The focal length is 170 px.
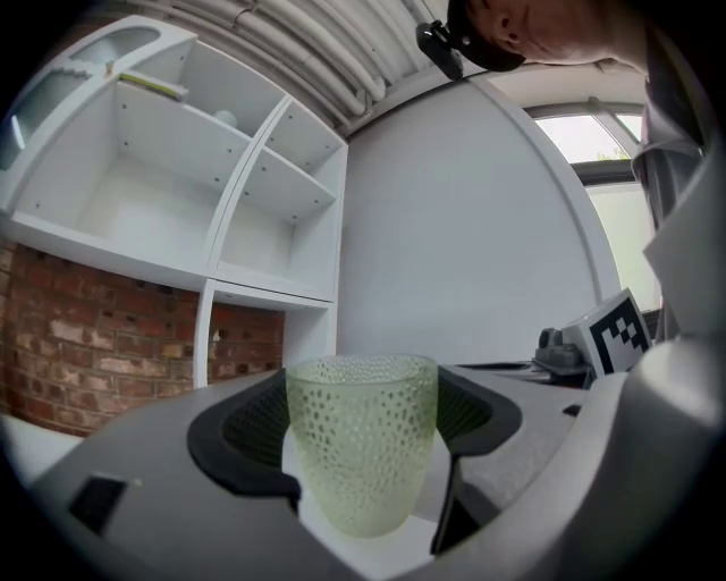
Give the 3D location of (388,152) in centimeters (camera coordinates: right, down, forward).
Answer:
(15.5, -82.3, 86.6)

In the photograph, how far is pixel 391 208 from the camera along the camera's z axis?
777 millimetres

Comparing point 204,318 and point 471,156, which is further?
point 471,156

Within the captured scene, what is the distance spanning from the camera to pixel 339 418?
0.073m

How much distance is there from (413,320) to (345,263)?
0.467m

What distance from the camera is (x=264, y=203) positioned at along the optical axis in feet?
1.573

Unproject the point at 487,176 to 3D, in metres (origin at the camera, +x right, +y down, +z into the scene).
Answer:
(0.495, -0.449, 0.519)

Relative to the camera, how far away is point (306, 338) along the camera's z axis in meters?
0.449

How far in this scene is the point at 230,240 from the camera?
43.3 cm

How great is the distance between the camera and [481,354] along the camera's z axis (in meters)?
0.457

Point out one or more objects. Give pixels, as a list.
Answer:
- cup (363, 447)

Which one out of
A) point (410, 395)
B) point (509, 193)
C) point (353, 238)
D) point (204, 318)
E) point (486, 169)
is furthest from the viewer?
point (353, 238)

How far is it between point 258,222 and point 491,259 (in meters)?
0.793

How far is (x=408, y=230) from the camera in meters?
0.699

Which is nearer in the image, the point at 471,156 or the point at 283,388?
the point at 283,388

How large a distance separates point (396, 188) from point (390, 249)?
334 millimetres

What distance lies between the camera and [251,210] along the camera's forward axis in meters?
0.485

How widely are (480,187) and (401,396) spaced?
30.64 inches
